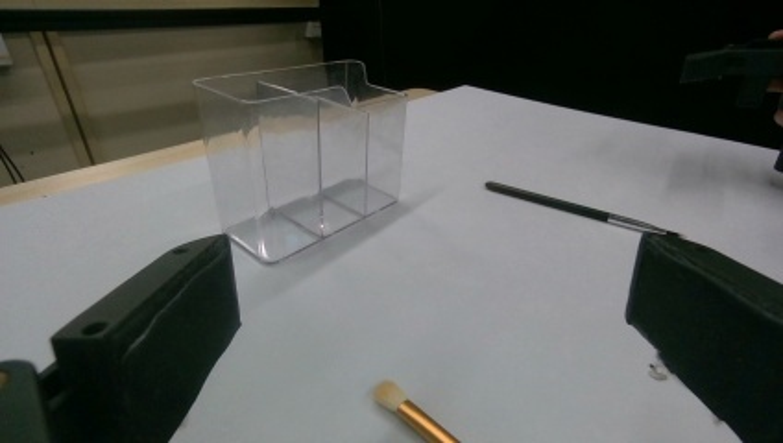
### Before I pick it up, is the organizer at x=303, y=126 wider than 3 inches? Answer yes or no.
yes

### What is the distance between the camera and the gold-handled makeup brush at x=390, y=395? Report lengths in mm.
roughly 167 millimetres

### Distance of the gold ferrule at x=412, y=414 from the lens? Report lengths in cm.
roughly 16.0 centimetres

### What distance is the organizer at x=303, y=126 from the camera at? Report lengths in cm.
roughly 22.2 centimetres

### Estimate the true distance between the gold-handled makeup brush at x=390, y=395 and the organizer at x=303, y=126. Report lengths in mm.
roughly 145 millimetres

